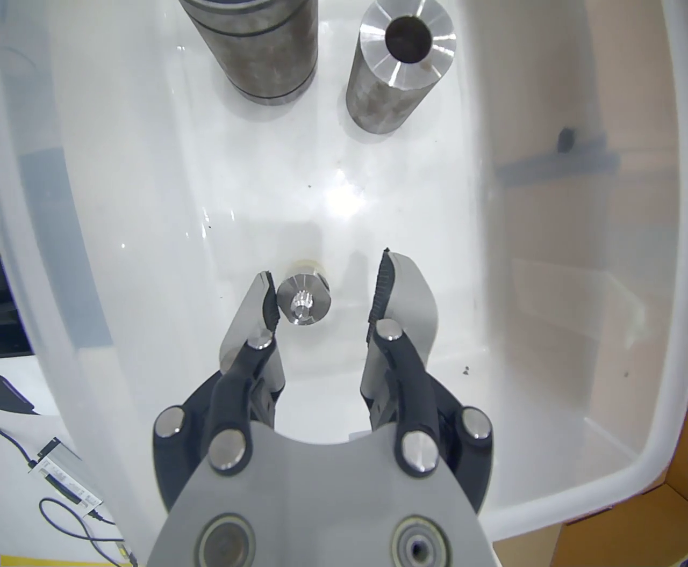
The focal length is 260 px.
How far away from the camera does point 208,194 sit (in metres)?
0.15

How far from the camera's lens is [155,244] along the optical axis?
0.15 metres

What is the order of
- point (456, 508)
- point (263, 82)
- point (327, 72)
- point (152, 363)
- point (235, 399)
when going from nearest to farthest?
point (456, 508), point (235, 399), point (263, 82), point (327, 72), point (152, 363)

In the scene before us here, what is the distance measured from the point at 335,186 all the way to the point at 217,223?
0.07 meters

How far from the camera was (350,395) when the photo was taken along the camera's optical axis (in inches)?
6.95

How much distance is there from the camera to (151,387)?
16.3 centimetres

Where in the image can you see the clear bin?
(618, 482)

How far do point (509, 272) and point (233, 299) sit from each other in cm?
16.6

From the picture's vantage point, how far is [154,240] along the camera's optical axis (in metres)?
0.15

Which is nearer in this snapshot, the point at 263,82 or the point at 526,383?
the point at 263,82

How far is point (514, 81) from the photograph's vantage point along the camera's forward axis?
116mm

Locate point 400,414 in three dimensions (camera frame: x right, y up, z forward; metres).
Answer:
(0.017, -0.036, 0.064)

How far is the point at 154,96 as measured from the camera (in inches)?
5.22

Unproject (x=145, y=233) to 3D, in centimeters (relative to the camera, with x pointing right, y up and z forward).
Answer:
(-10.8, 2.2, 14.4)

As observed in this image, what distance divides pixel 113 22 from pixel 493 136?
212mm

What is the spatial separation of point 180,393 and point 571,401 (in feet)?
0.73

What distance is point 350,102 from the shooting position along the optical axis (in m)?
0.13

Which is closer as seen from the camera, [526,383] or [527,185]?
[527,185]
